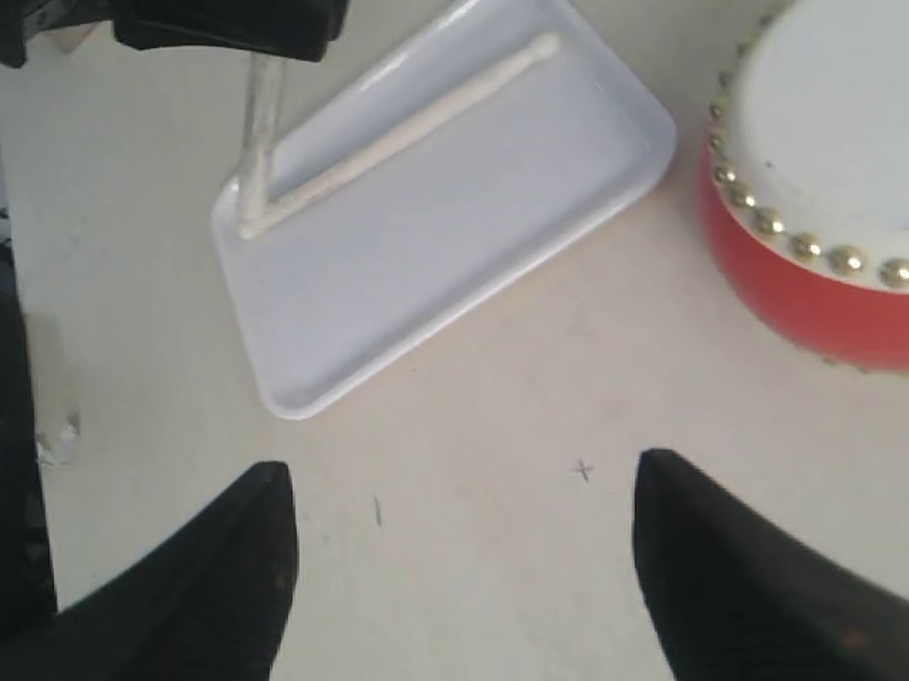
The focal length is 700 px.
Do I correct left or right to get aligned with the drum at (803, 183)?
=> The answer is right.
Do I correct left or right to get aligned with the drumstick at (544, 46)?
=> The answer is right.
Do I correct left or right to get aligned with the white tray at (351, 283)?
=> The answer is left.
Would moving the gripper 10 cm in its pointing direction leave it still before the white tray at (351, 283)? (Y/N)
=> Y
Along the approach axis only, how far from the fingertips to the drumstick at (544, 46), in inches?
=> Roughly 12.5 in.
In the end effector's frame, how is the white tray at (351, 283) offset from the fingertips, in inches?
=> The gripper should go 2.2 in left, 2.0 in down and 11.2 in forward.
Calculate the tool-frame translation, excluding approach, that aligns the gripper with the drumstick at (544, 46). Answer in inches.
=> The sideways and vertical offset from the gripper's axis to the drumstick at (544, 46) is 2.1 in right and 3.0 in up.
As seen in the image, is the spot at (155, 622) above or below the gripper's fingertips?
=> In the image, the spot at (155, 622) is below the gripper's fingertips.
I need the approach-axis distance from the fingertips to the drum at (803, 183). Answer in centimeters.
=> Still 9.9 cm.
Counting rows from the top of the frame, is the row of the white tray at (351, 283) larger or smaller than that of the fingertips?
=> The row number is smaller for the white tray at (351, 283).
